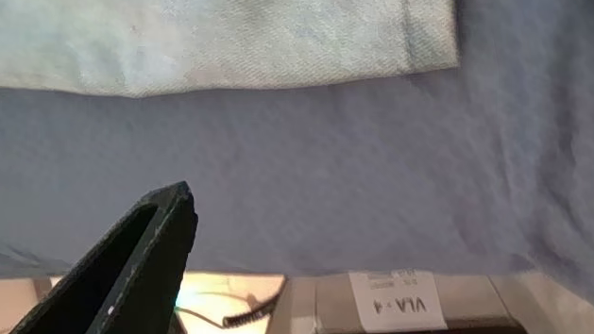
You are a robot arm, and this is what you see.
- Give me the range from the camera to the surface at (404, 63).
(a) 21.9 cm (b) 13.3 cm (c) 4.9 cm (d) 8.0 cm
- a
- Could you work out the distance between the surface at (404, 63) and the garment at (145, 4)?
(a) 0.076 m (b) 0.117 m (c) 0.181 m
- b
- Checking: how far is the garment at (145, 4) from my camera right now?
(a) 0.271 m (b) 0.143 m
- a
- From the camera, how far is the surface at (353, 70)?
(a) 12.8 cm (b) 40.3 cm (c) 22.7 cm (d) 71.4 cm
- c
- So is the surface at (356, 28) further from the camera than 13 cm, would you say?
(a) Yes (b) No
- a
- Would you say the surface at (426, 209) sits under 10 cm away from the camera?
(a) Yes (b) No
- b
